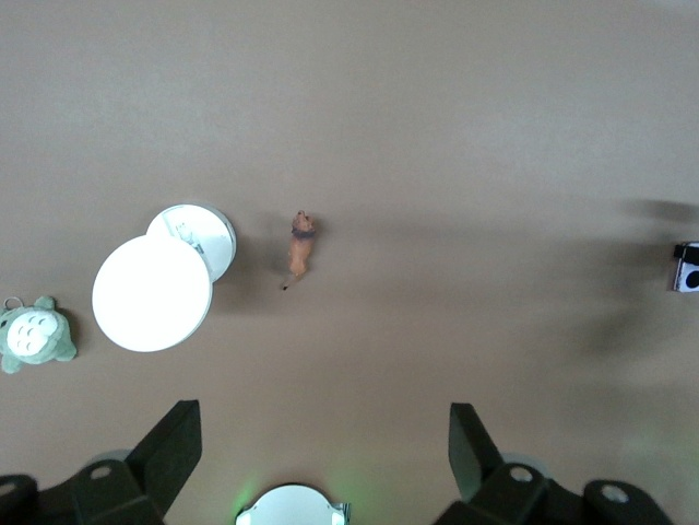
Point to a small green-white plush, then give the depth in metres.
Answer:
(34, 334), 0.567 metres

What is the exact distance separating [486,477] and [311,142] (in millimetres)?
554

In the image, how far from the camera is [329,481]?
2.455 ft

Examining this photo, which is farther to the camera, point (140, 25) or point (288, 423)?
point (288, 423)

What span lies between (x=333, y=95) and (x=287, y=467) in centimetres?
61.0

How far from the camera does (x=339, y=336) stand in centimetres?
68.3

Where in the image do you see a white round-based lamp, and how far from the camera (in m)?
[151, 293], 0.412 m

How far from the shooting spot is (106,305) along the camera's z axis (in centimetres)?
41.0

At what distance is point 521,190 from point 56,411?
80.6 cm

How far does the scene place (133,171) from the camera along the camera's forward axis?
1.920 feet

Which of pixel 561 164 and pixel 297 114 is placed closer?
pixel 297 114

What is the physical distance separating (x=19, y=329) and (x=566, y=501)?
2.236 ft

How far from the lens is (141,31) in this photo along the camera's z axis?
545 mm

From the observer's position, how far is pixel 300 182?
2.023ft

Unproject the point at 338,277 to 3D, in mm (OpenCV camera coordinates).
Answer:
(-23, 16, 658)

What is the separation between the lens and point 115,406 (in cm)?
66.7

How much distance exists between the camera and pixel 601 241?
0.70 m

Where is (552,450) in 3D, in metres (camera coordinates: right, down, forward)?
(0.374, 0.343, 0.789)

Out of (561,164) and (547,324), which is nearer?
(561,164)
